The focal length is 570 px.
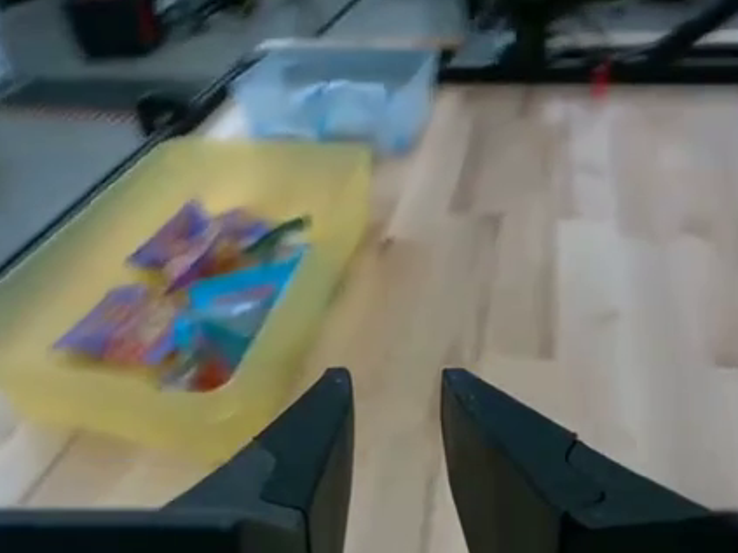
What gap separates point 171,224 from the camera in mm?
452

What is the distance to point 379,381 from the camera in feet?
1.11

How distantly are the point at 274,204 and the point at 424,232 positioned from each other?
0.437ft

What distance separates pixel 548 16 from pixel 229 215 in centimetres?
43.6

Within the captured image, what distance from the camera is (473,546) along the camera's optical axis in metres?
0.09

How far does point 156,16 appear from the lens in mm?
3867

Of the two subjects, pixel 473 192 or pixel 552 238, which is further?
pixel 473 192

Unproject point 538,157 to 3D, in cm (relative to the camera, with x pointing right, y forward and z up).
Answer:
(15.5, 53.1, 10.9)

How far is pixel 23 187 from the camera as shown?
2485mm

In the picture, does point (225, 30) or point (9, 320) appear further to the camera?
point (225, 30)

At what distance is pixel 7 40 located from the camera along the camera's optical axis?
441.8cm

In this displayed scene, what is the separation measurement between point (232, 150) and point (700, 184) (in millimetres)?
387

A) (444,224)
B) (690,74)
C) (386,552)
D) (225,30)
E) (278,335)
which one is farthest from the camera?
(225,30)

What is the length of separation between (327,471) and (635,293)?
0.36 meters

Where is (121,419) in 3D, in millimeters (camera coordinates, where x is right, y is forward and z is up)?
(-134, 298, -77)

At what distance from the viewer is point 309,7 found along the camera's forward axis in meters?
4.16

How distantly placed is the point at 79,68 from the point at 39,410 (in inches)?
164.13

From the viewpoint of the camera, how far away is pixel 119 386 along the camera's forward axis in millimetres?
267

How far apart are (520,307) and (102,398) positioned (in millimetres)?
259

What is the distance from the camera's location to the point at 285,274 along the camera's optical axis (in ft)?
1.26

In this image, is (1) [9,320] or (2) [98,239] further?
(2) [98,239]

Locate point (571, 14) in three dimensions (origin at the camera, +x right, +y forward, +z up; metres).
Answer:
(0.232, 0.664, 0.300)

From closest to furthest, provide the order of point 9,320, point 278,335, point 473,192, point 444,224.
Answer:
point 278,335, point 9,320, point 444,224, point 473,192
